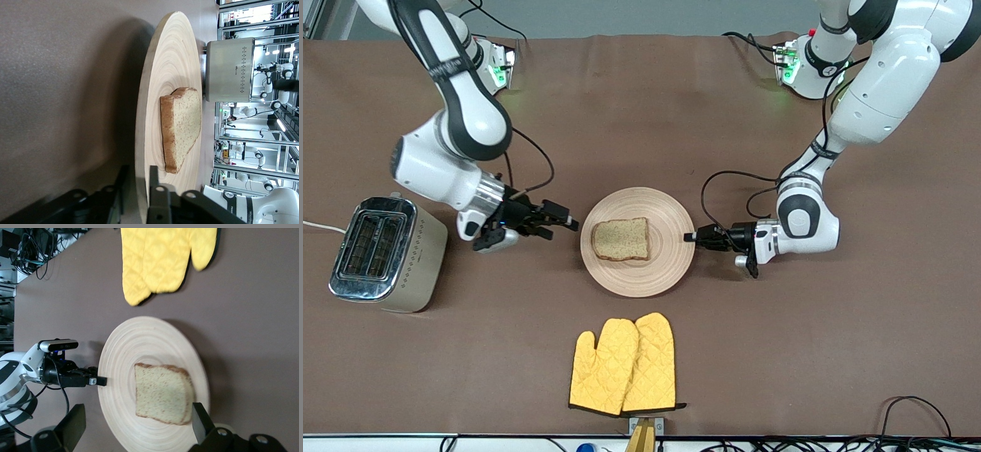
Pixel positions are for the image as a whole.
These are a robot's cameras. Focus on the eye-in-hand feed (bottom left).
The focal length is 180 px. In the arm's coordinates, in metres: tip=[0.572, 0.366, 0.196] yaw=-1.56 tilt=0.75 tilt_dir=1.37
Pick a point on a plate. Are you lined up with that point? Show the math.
Plate: at (121, 367)
Spot straight below the gripper: (220, 376)
Offset right in the image ≈ -0.230 m
Offset up in the image ≈ 0.001 m
Image right, in the arm's axes = (cos(yaw), sin(yaw)) = (cos(-1.56), sin(-1.56)) = (0.011, -1.000)
Image up, in the arm's axes = (-sin(yaw), cos(yaw)) = (1.000, 0.011)
Move = offset right * image right + offset up * image up = -0.230 * (0.011, -1.000) + 0.001 * (1.000, 0.011) = (-0.002, 0.230) m
Target = tip + move = (0.572, 0.366) + (-0.002, 0.230) = (0.570, 0.596) m
Distance to move = sqrt((-0.002)^2 + 0.230^2) = 0.230 m
Lined up (within 0.02 m)? 0.230 >= 0.02, so no
